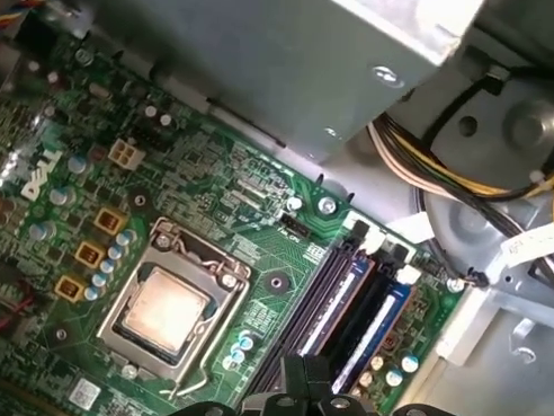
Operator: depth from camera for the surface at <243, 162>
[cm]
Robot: 21.0 centimetres
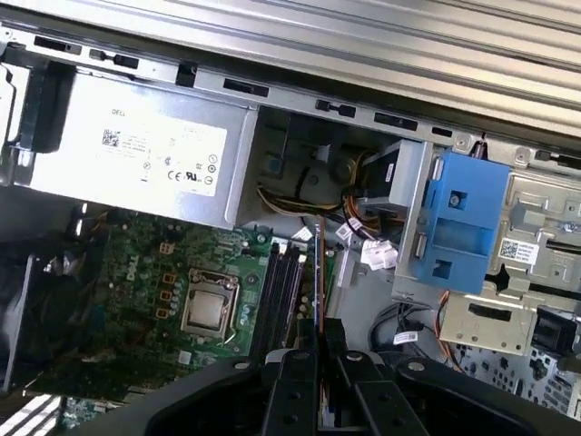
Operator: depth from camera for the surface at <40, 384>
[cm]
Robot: 30.5 centimetres
